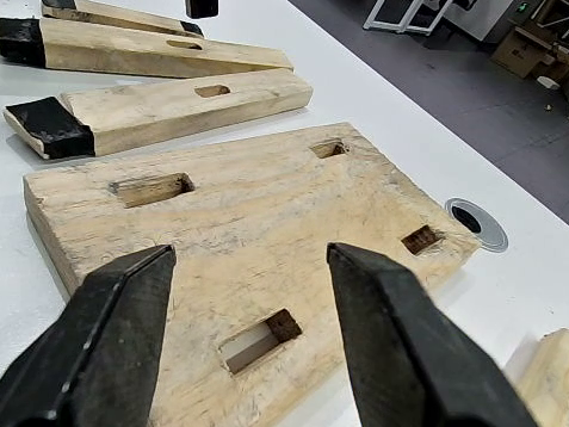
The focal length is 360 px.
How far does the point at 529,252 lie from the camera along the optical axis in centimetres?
33.6

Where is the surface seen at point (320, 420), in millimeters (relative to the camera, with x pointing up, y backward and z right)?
(-91, -157, 16)

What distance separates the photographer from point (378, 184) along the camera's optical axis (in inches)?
10.39

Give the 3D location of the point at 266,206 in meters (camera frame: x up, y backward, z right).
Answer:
(0.003, -0.198, -0.010)

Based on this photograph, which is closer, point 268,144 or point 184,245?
point 184,245

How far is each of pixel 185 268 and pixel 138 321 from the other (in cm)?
7.7

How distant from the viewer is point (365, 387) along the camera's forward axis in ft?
0.246

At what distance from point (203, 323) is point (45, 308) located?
6.8 centimetres

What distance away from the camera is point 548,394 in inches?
7.67

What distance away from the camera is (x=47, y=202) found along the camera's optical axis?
14.6cm

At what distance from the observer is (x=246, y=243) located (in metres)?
0.173

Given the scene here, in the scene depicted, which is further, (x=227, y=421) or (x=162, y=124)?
(x=162, y=124)

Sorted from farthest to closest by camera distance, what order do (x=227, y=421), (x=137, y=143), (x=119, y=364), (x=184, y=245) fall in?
(x=137, y=143) → (x=184, y=245) → (x=227, y=421) → (x=119, y=364)

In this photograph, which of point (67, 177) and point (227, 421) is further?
point (67, 177)

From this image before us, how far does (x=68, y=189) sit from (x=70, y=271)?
0.135ft

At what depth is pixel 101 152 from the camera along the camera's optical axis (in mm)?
204

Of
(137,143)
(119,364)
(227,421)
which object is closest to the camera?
(119,364)

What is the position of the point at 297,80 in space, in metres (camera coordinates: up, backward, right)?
(0.123, -0.344, 0.011)

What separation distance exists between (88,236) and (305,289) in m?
0.097

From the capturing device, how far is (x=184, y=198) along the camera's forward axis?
0.178 metres

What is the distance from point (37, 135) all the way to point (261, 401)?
167mm

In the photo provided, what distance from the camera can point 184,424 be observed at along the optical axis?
0.109 m

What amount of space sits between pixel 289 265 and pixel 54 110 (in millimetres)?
153
